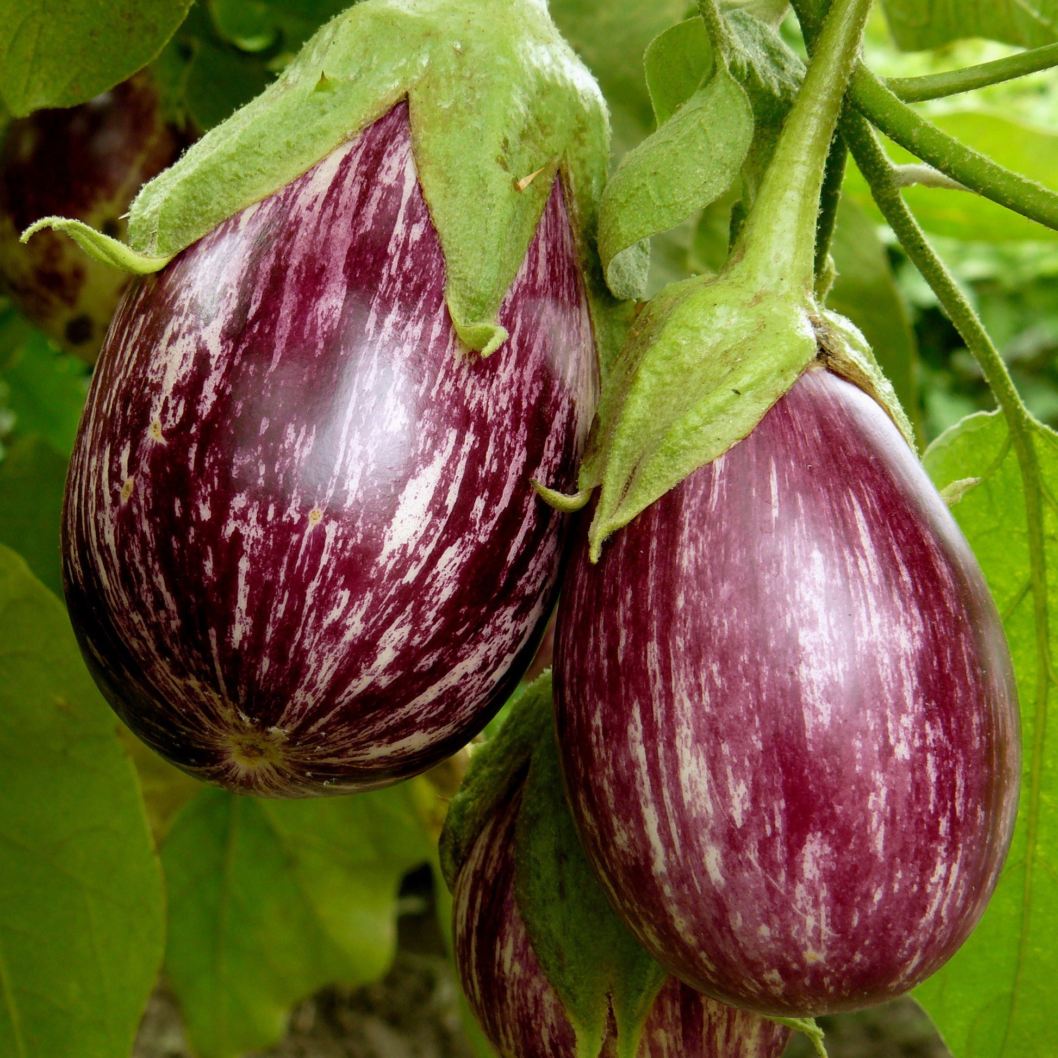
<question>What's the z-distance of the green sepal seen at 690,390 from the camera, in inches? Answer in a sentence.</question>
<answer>Measured from the camera, the green sepal seen at 690,390 is 13.6 in away.</answer>
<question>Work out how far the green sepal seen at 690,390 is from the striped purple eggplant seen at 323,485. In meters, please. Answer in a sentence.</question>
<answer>Taking depth into account, the green sepal seen at 690,390 and the striped purple eggplant seen at 323,485 are 0.068 m apart.</answer>
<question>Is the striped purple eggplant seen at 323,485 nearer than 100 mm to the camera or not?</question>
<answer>no</answer>
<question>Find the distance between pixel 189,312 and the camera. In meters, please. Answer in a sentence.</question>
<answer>The range from the camera to pixel 189,312 is 0.348 m.</answer>
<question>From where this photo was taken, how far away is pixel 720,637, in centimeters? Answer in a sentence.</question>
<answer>Along the camera's viewing axis, pixel 720,637 is 33.1 cm out.</answer>
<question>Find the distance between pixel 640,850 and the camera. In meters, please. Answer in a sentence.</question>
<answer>The distance between the lens and pixel 640,850 is 0.340 m.</answer>
